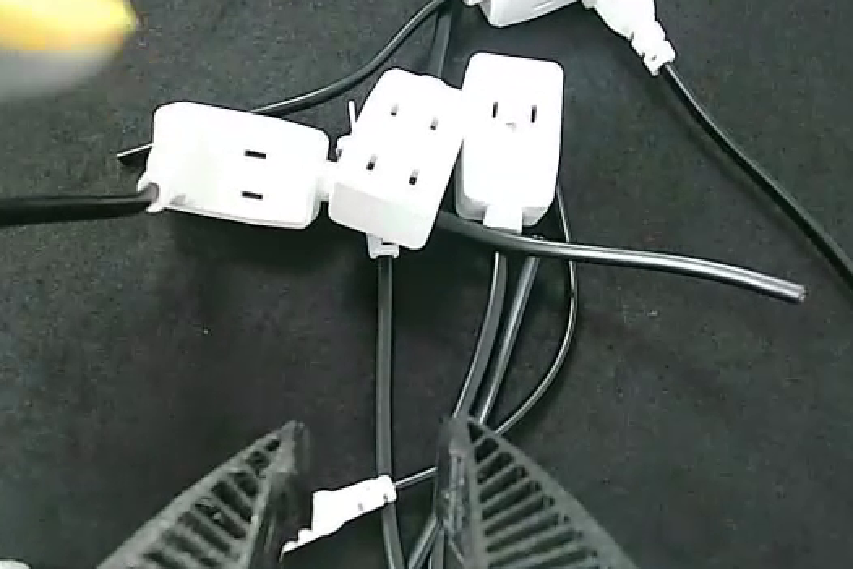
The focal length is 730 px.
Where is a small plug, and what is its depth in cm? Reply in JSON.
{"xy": [336, 513], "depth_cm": 19.5}
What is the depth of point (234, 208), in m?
0.209
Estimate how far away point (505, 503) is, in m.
0.109
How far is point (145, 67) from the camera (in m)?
0.246
